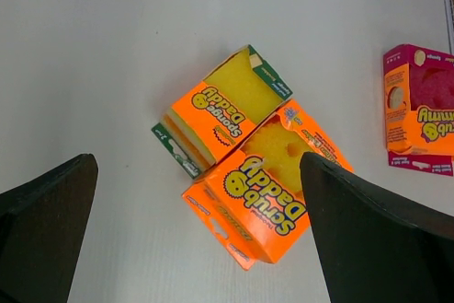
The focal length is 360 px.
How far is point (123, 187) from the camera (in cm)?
35.5
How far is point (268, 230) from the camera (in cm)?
33.7
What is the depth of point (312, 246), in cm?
39.0
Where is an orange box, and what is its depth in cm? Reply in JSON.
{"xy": [248, 199], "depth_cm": 34.0}
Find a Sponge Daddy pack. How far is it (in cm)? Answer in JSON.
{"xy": [205, 124], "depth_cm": 34.0}
